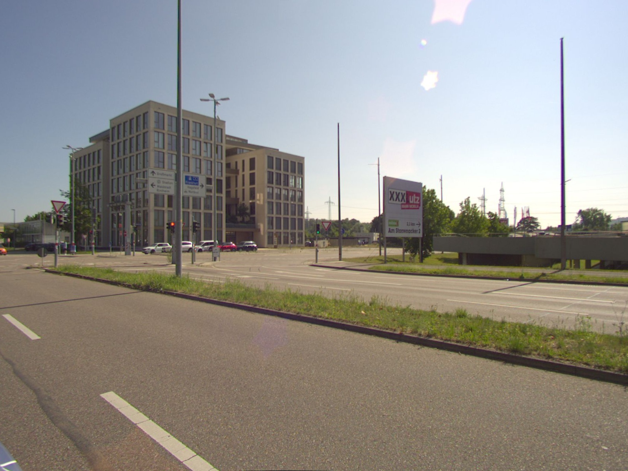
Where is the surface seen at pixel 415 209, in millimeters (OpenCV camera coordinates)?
(7846, -2010, 31009)

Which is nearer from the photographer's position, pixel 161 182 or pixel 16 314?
pixel 16 314

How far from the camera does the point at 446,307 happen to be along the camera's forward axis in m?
9.13

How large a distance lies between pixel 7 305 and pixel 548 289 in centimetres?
1601

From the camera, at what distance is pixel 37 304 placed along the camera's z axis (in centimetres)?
923

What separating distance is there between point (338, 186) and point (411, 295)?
2235cm

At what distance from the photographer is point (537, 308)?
9.24 m

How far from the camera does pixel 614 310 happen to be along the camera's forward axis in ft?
29.1

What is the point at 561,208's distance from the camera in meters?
20.5

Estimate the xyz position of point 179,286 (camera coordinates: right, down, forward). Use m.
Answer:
(-3.87, 1.43, 11.04)

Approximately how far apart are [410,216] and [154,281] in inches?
877

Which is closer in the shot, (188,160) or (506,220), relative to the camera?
(506,220)

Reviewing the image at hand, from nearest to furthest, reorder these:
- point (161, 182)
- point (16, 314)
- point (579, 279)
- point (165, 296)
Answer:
point (16, 314)
point (165, 296)
point (579, 279)
point (161, 182)

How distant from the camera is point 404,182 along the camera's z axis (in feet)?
98.1

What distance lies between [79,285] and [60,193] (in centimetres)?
5908

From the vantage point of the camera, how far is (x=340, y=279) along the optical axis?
18.5 metres

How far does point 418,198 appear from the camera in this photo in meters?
31.3

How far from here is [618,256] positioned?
2303cm

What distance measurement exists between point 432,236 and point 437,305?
33973 millimetres

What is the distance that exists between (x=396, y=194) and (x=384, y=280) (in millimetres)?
12555

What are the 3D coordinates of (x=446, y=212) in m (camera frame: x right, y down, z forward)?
(13.87, -2.31, 42.32)

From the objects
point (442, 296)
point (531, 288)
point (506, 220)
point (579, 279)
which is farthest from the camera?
point (506, 220)

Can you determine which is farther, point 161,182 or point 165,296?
point 161,182
